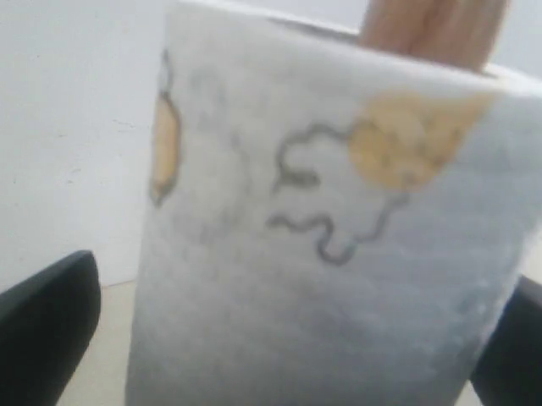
Query: Find the real distance, not the image one, between the spot at (316, 369) and the spot at (54, 375).
Result: They're about 67 mm apart.
Query: camera to the spot at (54, 375) distance pls
Result: Approximately 97 mm.
Query: Hey, which is nearer the camera, the spot at (92, 383) or the spot at (316, 369)?
Result: Pretty sure it's the spot at (316, 369).
Query: Depth to the spot at (133, 199), please.
Result: It's roughly 348 mm from the lens.
Query: From where this photo was taken, how far away is the spot at (117, 302)?
Result: About 365 mm from the camera.
Query: Could you estimate how much farther the spot at (82, 200) is from the camera than the spot at (71, 285)?
Result: 222 mm, approximately.
Query: Please estimate how far the spot at (117, 302) lies from the spot at (71, 285).
Result: About 285 mm apart.
